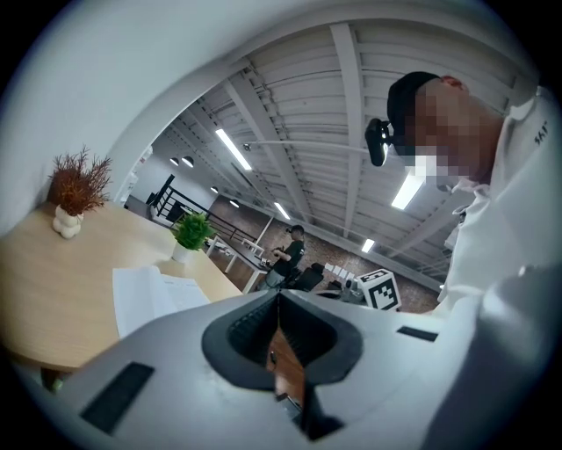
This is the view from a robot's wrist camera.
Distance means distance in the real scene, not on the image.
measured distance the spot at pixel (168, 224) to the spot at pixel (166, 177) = 2.60 m.
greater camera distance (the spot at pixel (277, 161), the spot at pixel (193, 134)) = The spot at pixel (193, 134).
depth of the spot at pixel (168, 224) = 3.06 m.
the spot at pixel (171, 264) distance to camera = 0.52 m.
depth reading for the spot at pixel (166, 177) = 4.15 m.
